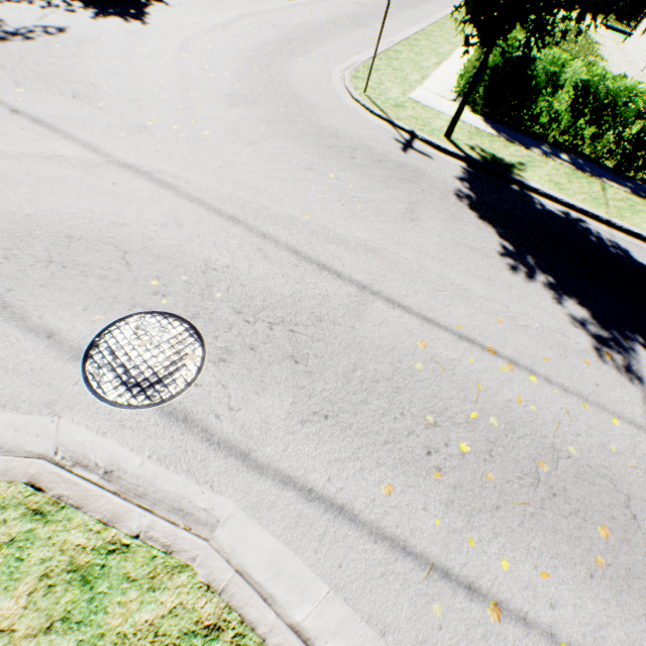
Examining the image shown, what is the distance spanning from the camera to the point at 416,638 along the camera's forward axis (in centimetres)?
251

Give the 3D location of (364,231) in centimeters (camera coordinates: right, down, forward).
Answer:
(70, -152, 537)

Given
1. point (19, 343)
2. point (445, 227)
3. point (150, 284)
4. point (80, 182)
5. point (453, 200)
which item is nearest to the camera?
point (19, 343)

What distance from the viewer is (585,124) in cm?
873

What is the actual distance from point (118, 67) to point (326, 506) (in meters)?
9.24

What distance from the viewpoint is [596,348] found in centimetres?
488

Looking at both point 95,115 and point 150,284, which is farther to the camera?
point 95,115

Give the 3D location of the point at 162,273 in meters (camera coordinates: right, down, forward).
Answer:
(-2.00, -0.62, 4.02)

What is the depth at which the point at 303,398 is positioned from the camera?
3.48 meters

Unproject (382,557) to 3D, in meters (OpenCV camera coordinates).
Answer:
(0.51, 2.02, 2.77)

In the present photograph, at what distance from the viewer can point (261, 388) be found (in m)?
3.46

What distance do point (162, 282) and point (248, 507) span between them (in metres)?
2.72

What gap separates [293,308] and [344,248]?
148 centimetres

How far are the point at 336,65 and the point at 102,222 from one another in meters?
9.19

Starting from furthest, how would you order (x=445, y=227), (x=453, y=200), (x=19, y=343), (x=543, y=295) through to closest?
(x=453, y=200), (x=445, y=227), (x=543, y=295), (x=19, y=343)

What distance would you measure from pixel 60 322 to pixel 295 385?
100 inches

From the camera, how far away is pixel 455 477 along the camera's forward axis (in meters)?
3.30

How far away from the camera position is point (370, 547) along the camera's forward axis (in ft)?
9.18

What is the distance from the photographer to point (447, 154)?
781cm

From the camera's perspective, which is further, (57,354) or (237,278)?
(237,278)

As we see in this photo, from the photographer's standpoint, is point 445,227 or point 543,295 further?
point 445,227

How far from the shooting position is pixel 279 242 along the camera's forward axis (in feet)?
15.7

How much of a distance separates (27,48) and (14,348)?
24.1ft
